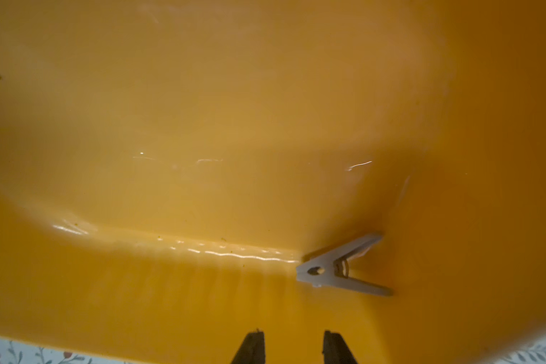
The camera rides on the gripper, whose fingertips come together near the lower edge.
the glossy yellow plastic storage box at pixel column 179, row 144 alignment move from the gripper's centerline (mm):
59 left, 61 up
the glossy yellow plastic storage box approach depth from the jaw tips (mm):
61
